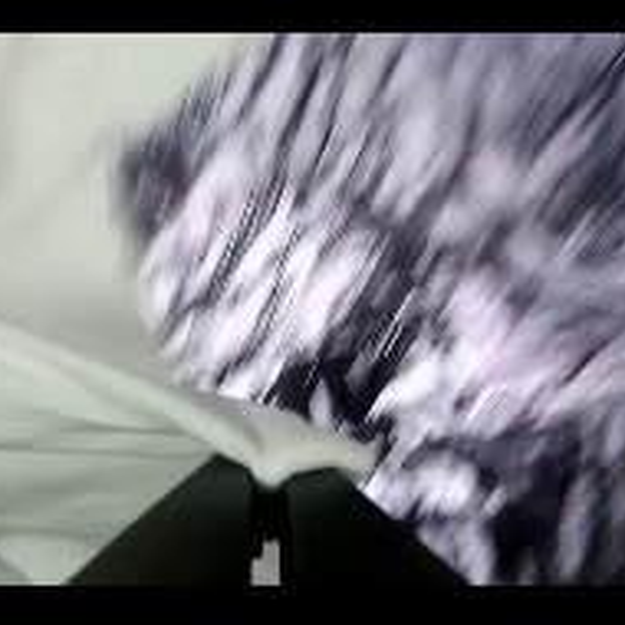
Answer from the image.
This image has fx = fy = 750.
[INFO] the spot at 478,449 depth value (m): 0.498
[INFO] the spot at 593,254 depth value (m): 0.511
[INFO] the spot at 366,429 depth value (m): 0.498
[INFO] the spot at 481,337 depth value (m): 0.506
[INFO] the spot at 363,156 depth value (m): 0.511
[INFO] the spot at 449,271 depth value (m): 0.509
